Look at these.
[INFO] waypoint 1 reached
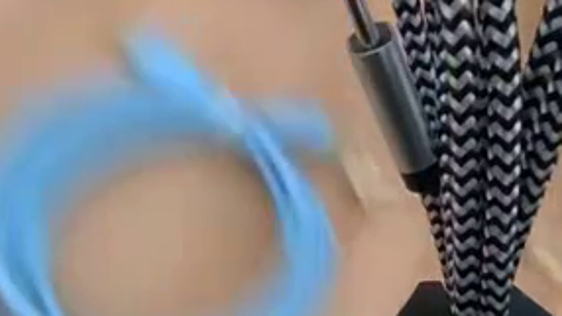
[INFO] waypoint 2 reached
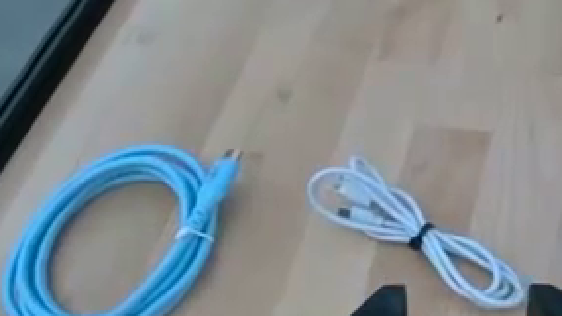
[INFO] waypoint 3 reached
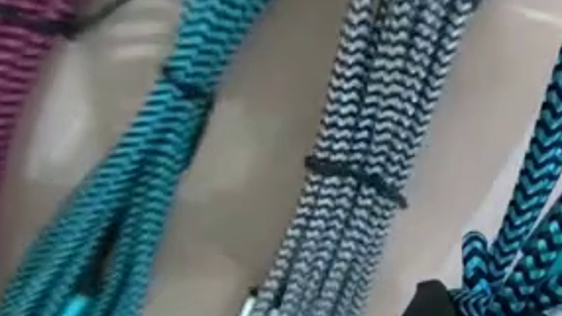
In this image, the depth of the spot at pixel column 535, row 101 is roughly 15.9 centimeters.
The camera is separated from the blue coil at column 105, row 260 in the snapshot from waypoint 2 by 41.7 centimeters.
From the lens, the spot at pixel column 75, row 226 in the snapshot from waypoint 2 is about 44.3 centimeters away.
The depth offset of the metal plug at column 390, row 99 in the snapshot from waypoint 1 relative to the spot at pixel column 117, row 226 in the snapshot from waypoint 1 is -20.9 centimeters.
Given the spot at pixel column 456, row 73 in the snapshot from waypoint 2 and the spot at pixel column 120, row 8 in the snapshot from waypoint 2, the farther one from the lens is the spot at pixel column 120, row 8 in the snapshot from waypoint 2.
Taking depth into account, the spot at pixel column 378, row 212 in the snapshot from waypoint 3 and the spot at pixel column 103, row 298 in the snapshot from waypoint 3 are 6.6 centimeters apart.
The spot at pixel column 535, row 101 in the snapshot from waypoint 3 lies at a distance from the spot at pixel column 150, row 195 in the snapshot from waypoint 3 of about 9.7 centimeters.
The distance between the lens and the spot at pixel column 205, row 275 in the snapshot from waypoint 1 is 29.8 centimeters.
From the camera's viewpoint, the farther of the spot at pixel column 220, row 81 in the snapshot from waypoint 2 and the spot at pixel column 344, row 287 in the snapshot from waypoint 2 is the spot at pixel column 220, row 81 in the snapshot from waypoint 2.
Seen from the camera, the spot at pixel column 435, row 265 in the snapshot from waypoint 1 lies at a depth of 32.9 centimeters.
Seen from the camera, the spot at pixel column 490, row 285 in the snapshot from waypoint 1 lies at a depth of 8.0 centimeters.
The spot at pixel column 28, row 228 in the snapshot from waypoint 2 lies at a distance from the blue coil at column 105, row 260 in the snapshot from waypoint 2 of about 5.8 centimeters.
